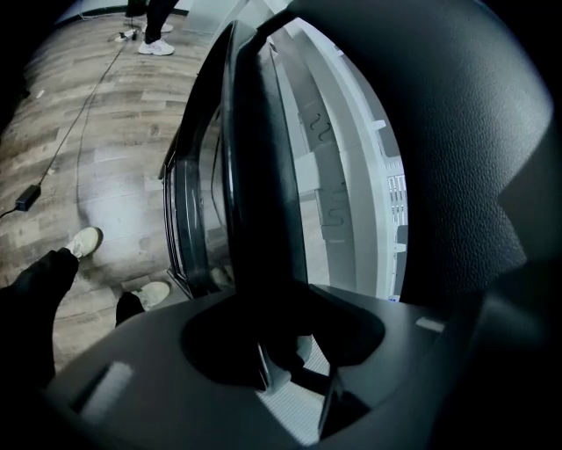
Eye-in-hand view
[request] Quick one: point (162, 242) nearer the lens than point (344, 146)?
A: No
B: Yes
[reply] A
[request] Which of these two is further from the camera: point (363, 247), point (327, 181)?
A: point (327, 181)
B: point (363, 247)
[reply] A
[request] What's the range from the camera to point (362, 156)?
A: 16.4 cm
B: 10.2 cm
[reply] B
[request] I want to know how far point (342, 109) is from point (162, 242).
A: 23.4 cm
B: 79.2 cm
C: 43.0 cm
[reply] B
[request] I want to know how far point (371, 217) is from the camera.
A: 31.2 cm
B: 15.3 cm
C: 21.8 cm
D: 10.7 cm
[reply] D
[request] Camera-to-point (342, 109) range?
A: 16.8 cm
B: 10.0 cm
[reply] B
[request] How far is point (362, 156) from point (363, 247)?
A: 16.5 cm
B: 8.7 cm
[reply] B
